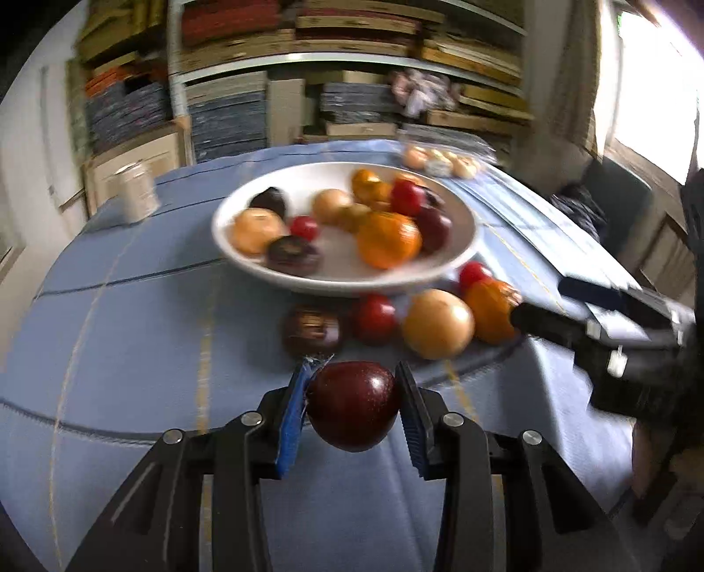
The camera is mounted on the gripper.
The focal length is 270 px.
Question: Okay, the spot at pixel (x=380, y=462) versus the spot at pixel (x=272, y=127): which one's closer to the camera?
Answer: The spot at pixel (x=380, y=462).

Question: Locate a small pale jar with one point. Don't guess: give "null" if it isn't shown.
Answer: (x=133, y=191)

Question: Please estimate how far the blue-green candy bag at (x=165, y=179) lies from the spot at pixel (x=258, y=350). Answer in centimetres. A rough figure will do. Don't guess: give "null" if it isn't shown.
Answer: null

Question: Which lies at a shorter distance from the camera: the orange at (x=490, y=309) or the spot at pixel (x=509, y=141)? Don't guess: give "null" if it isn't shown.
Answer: The orange at (x=490, y=309).

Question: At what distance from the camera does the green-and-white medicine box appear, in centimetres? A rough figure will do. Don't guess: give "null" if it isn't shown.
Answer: null

